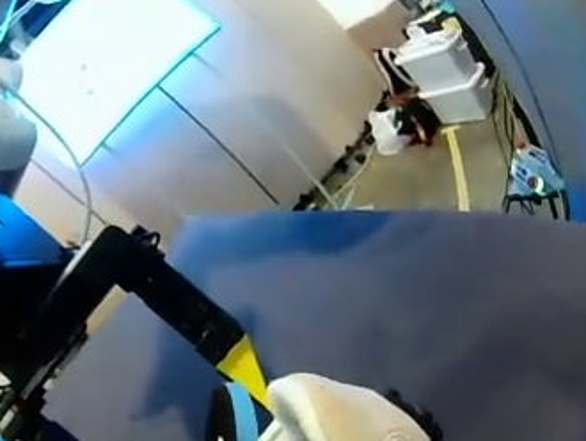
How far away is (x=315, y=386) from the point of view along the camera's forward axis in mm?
114

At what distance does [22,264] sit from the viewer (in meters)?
0.106

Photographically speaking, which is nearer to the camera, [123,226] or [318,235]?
[318,235]

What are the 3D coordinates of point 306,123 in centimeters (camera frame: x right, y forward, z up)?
(11.3, 247.6, 64.8)

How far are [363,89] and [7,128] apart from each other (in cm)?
283.6

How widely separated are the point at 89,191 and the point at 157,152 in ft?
1.477

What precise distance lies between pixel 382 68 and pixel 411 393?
2859 mm

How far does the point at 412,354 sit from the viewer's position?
9.48 inches

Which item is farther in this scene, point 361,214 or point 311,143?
point 311,143

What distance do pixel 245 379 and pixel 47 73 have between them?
192.0 cm

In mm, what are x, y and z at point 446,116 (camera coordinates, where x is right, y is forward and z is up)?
(959, 2113, 663)

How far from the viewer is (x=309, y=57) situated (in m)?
2.504

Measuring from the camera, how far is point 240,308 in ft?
1.457

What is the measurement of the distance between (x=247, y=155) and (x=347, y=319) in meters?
2.031

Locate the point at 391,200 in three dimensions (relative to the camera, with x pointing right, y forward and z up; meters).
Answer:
(0.526, 1.958, 0.124)

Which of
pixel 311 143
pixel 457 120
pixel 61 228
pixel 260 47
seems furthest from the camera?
pixel 311 143

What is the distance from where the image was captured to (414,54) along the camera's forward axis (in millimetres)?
1950

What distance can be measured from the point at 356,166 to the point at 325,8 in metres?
1.309

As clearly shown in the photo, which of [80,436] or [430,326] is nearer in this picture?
[430,326]

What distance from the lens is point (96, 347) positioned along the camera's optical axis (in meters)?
0.721

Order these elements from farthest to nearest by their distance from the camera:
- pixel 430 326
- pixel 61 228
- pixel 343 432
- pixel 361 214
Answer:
pixel 61 228 → pixel 361 214 → pixel 430 326 → pixel 343 432

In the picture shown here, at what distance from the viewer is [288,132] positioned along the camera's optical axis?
2.402 meters

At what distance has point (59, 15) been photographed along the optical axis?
4.597 feet
